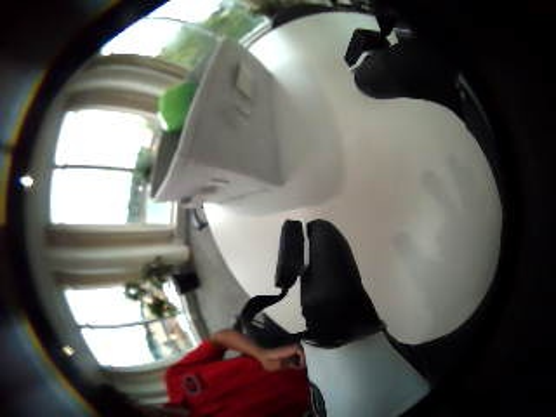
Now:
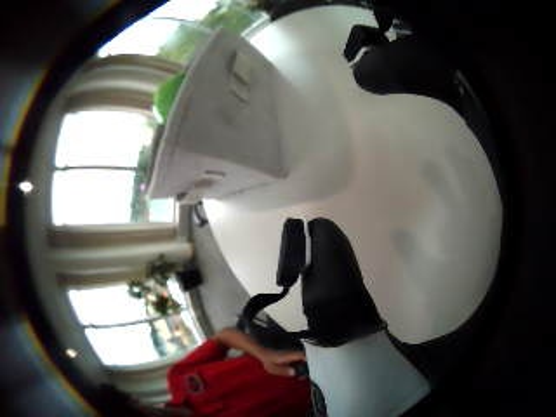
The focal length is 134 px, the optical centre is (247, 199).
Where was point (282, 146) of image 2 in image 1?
[281, 156]
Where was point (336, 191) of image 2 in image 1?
[329, 199]
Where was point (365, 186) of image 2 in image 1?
[355, 194]
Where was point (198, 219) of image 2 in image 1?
[197, 222]
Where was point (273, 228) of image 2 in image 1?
[271, 232]
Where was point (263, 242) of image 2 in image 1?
[262, 244]
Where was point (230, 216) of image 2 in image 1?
[229, 220]
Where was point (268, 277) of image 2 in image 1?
[267, 278]
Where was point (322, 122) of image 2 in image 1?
[318, 135]
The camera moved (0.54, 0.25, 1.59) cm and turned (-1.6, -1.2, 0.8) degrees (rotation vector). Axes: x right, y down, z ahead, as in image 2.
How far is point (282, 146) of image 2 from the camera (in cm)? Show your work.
Same point in image 1: (281, 156)
Lens distortion: small
Corrected for the turn = (281, 156) rotated by (1.6, 1.2, -0.8) degrees = (284, 151)
Shift in y = 151 - 146 = 5 px, too small to triangulate
Depth ~ 18.4 cm
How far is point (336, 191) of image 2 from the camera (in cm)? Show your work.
Same point in image 1: (329, 199)
Lens distortion: too large to triangulate
Depth ~ 13.2 cm
